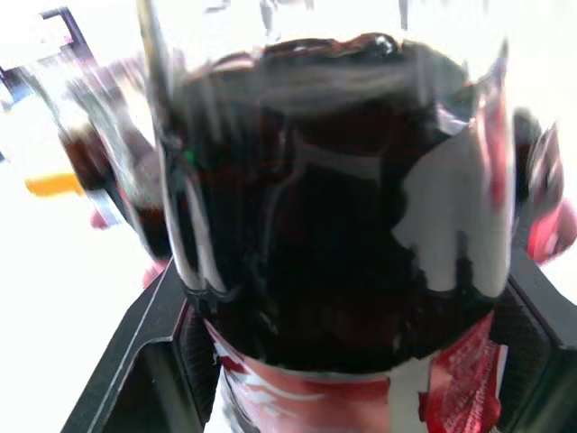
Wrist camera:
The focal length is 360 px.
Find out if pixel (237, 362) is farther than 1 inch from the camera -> Yes
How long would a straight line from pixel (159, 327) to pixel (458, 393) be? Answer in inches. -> 2
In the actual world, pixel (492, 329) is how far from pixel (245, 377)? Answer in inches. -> 2
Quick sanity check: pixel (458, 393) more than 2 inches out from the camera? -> Yes
